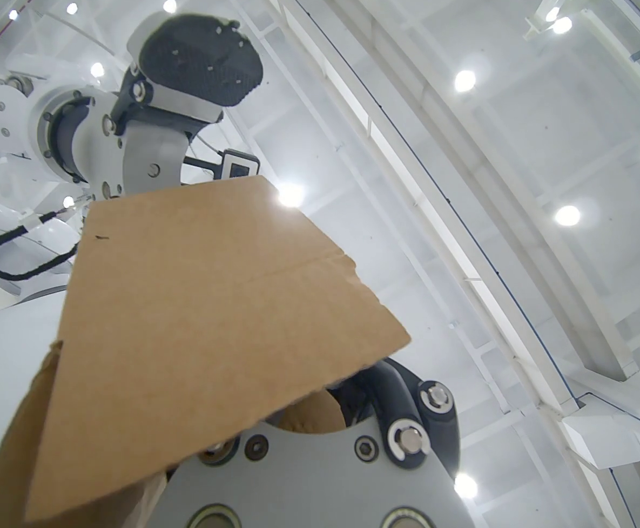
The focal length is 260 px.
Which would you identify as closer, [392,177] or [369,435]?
[369,435]

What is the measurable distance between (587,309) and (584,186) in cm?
203.1

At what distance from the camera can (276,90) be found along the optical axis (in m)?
5.810

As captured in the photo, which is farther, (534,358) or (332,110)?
(332,110)

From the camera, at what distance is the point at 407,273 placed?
5.351 meters

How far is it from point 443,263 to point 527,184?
1883mm

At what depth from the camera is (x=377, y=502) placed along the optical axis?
5.0 centimetres

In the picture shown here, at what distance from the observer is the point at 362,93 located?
431.3 cm

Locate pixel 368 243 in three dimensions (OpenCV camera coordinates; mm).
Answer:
(1025, -435, 5516)

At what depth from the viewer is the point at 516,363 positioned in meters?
4.388

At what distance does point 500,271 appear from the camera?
173.70 inches

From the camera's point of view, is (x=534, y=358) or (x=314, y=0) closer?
(x=534, y=358)

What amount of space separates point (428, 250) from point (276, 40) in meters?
5.677

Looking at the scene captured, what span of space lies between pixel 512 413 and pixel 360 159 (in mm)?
5520

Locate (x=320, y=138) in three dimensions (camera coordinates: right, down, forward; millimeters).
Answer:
(13, -2752, 5669)

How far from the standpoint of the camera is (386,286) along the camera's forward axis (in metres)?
5.455

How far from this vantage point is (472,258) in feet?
13.602

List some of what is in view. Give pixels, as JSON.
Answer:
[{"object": "carton", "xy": [206, 311]}]
